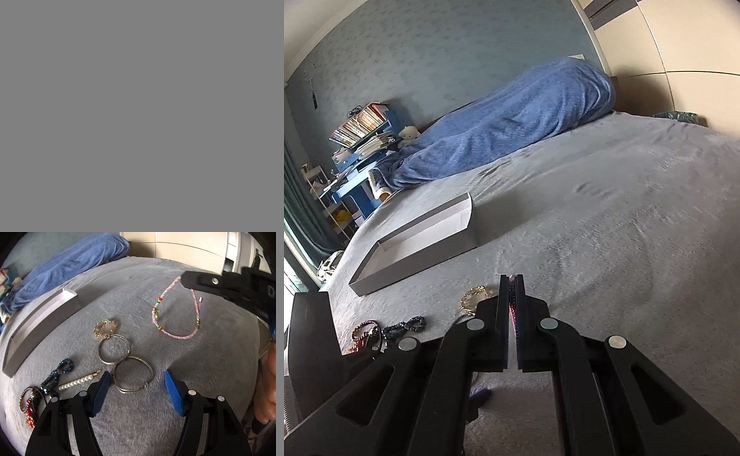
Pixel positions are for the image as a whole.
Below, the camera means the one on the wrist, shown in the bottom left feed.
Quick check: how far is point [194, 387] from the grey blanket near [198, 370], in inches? It's about 0.9in.
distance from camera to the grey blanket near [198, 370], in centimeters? It's roughly 11.1cm from the lens.
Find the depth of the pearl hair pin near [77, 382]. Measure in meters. Estimated at 0.111m.
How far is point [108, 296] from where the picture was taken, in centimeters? 23.7cm.
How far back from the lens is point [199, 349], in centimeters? Around 12.8cm.
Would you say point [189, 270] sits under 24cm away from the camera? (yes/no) no
